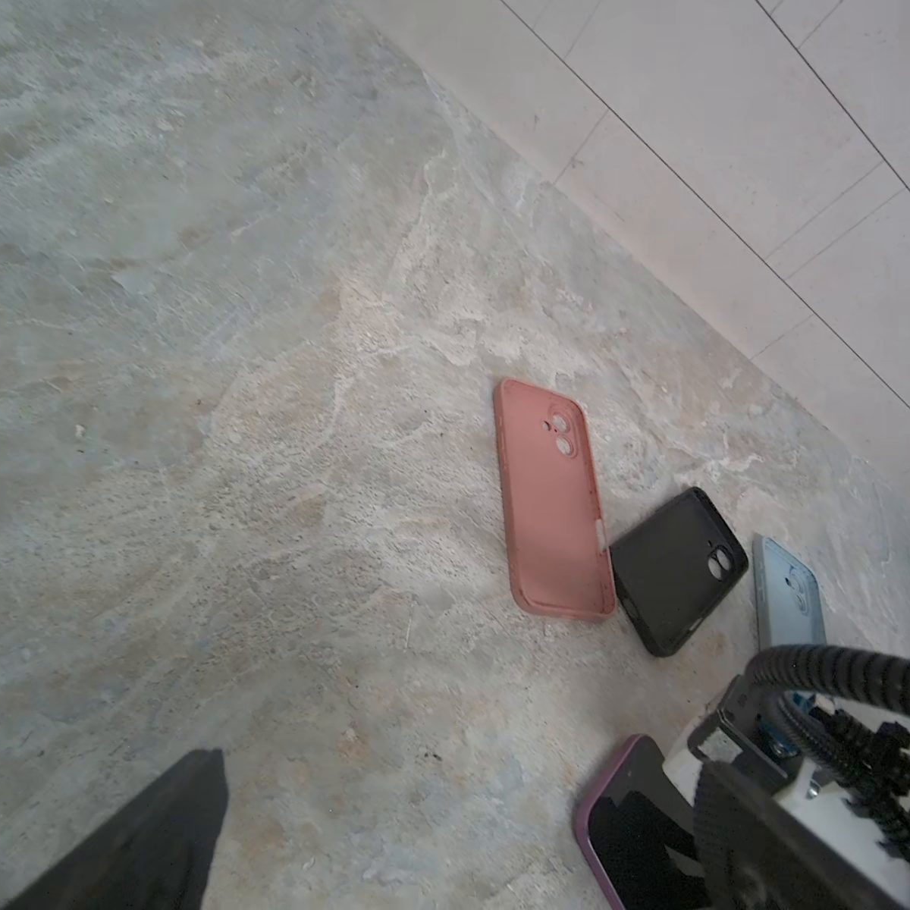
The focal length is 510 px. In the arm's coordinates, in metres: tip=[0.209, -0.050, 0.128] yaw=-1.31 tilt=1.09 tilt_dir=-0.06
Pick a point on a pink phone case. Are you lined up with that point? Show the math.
Pink phone case: at (559, 557)
Where the gripper would land if lowered vertically: (273, 795)
Offset right in the image ≈ 0.148 m
Offset up in the image ≈ 0.117 m
Image right, in the arm's axes = (cos(yaw), sin(yaw)) = (cos(-1.31), sin(-1.31)) = (0.258, -0.966)
Image up, in the arm's axes = (-sin(yaw), cos(yaw)) = (0.966, 0.258)
Move = offset right · image right + offset up · image up = 0.148 · (0.258, -0.966) + 0.117 · (0.966, 0.258) = (0.151, -0.113) m
Target = tip + move = (0.209, -0.050) + (0.151, -0.113) = (0.360, -0.163) m
Distance to move = √(0.151² + (-0.113)²) = 0.189 m
Lined up (within 0.02 m)? 0.189 ≥ 0.02, so no
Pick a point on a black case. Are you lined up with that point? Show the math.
Black case: at (670, 592)
Where the gripper would land if lowered vertically: (273, 795)
Offset right in the image ≈ 0.250 m
Offset up in the image ≈ 0.113 m
Image right, in the arm's axes = (cos(yaw), sin(yaw)) = (cos(-1.31), sin(-1.31)) = (0.258, -0.966)
Image up, in the arm's axes = (-sin(yaw), cos(yaw)) = (0.966, 0.258)
Move = offset right · image right + offset up · image up = 0.250 · (0.258, -0.966) + 0.113 · (0.966, 0.258) = (0.174, -0.212) m
Target = tip + move = (0.209, -0.050) + (0.174, -0.212) = (0.383, -0.262) m
Distance to move = √(0.174² + (-0.212)²) = 0.274 m
Lined up (within 0.02 m)? 0.274 ≥ 0.02, so no
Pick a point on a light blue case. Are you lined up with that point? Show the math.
Light blue case: at (786, 589)
Where the gripper would land if lowered vertically: (273, 795)
Offset right in the image ≈ 0.407 m
Offset up in the image ≈ 0.143 m
Image right, in the arm's axes = (cos(yaw), sin(yaw)) = (cos(-1.31), sin(-1.31)) = (0.258, -0.966)
Image up, in the arm's axes = (-sin(yaw), cos(yaw)) = (0.966, 0.258)
Move = offset right · image right + offset up · image up = 0.407 · (0.258, -0.966) + 0.143 · (0.966, 0.258) = (0.243, -0.356) m
Target = tip + move = (0.209, -0.050) + (0.243, -0.356) = (0.452, -0.406) m
Distance to move = √(0.243² + (-0.356)²) = 0.431 m
Lined up (within 0.02 m)? 0.431 ≥ 0.02, so no
